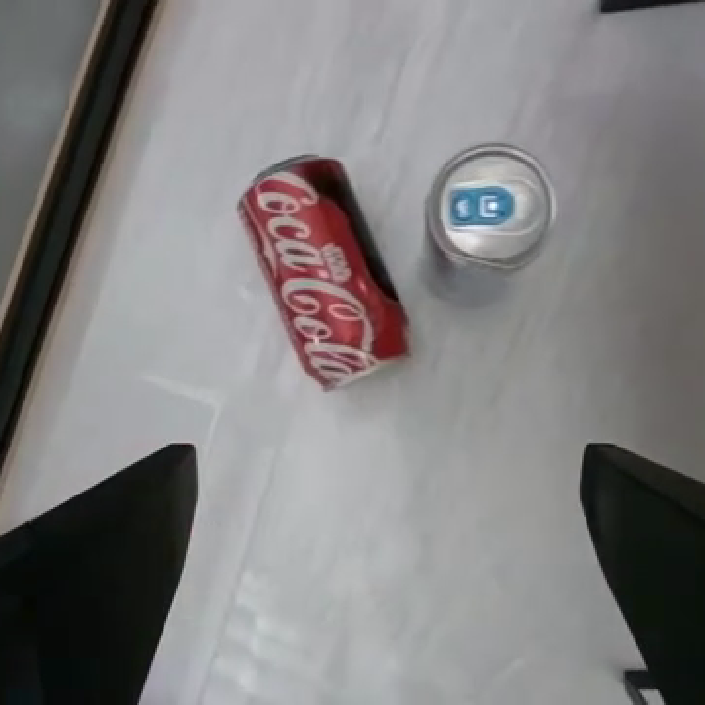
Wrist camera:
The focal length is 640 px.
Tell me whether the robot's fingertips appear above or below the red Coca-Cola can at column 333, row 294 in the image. Below.
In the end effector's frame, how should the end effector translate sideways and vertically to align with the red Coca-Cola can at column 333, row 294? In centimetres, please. 0.6 centimetres to the left, 2.5 centimetres down.
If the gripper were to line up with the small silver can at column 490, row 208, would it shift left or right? Right.
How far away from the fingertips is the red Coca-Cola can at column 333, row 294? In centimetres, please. About 22.5 centimetres.
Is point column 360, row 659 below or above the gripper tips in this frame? Below.
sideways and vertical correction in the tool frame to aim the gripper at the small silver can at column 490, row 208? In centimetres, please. 5.5 centimetres to the right, 2.6 centimetres up.
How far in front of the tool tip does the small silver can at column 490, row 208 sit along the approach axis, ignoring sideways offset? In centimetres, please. About 16.0 centimetres.
